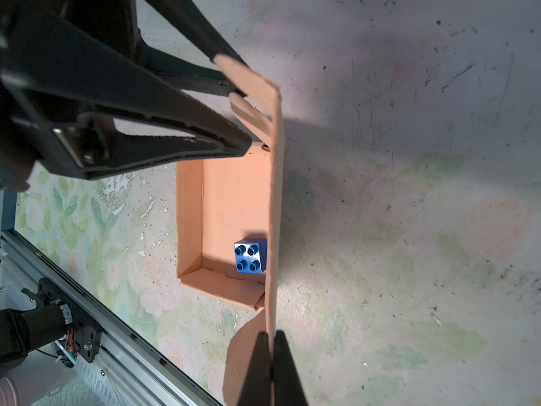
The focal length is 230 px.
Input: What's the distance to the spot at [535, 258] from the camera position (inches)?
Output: 6.9 in.
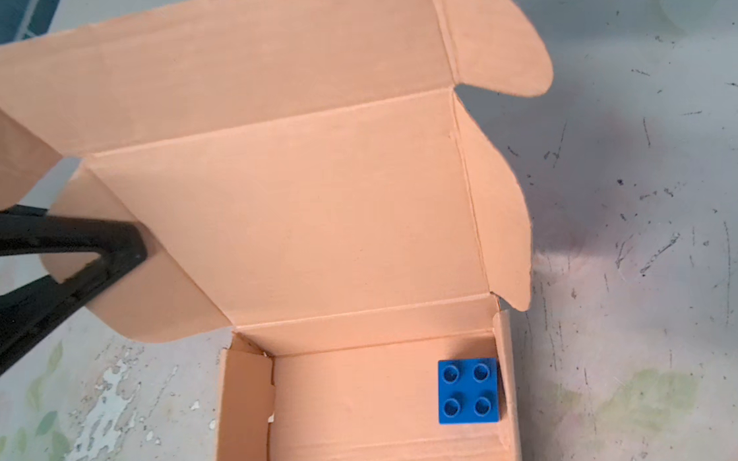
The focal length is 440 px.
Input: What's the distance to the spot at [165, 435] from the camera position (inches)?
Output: 14.4 in.
